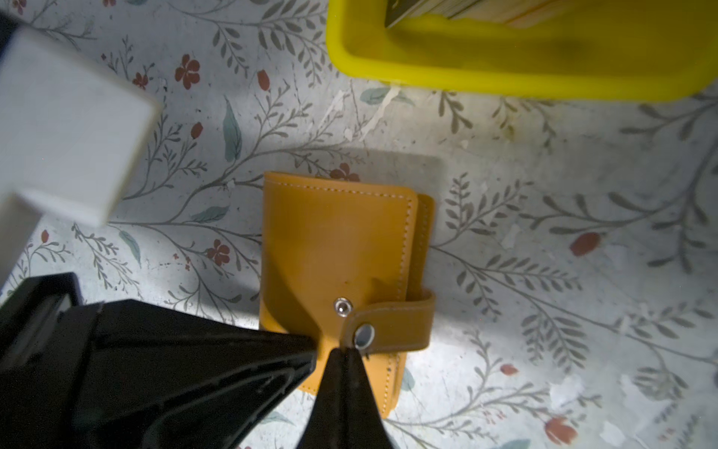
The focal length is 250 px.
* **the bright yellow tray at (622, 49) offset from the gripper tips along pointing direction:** 4.0 cm.
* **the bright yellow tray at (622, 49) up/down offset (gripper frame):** 9.8 cm up.
